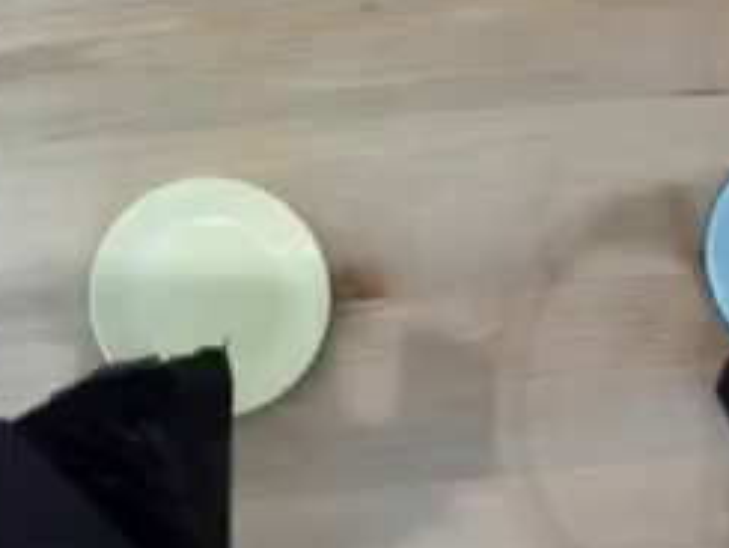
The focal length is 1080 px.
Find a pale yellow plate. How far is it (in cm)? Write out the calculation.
Position in the image: (212, 266)
Edges: (105, 240), (325, 332)
Span in pixels = √((325 - 105)² + (332 - 240)²) = 238 px
True span ≈ 11.4 cm
Distance from the camera = focal length × true span / span in pixels = 1080 × 11.4 / 238 = 51.7 cm
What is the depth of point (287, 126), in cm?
53.6
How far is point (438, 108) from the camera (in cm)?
54.2
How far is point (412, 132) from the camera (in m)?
0.540
